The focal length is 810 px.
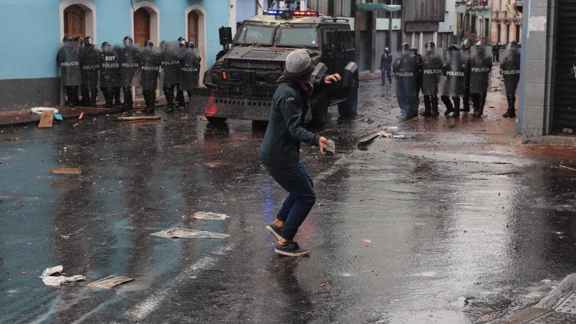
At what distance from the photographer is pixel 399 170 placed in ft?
36.9

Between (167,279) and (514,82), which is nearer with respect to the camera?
(167,279)

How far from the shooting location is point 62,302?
17.9ft

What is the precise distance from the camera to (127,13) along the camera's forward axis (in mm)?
22500

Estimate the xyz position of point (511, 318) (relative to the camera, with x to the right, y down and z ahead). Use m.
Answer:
(1.40, 0.98, 5.10)

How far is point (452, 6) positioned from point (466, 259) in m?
54.3

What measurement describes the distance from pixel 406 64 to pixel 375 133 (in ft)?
12.5

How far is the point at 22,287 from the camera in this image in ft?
18.9

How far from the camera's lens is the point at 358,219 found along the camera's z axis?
8086mm

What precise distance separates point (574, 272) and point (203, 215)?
12.0 feet

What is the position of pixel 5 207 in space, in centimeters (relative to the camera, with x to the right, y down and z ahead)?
(-298, 48, 856)

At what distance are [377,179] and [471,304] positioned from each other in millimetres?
5100

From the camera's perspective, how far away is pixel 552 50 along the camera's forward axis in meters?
13.2

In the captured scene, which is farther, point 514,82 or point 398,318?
point 514,82

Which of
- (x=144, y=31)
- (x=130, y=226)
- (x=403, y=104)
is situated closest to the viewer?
(x=130, y=226)

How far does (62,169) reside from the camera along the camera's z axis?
10.9m

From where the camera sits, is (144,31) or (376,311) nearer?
(376,311)

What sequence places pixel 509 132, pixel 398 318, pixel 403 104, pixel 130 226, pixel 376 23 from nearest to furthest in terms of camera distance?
pixel 398 318 → pixel 130 226 → pixel 509 132 → pixel 403 104 → pixel 376 23

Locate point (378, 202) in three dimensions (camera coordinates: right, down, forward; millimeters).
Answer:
(994, 443, 8953)

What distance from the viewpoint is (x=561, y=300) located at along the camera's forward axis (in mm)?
5371

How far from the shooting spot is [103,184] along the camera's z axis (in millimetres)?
9938

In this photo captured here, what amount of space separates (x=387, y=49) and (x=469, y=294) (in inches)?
1112

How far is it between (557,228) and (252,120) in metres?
8.69
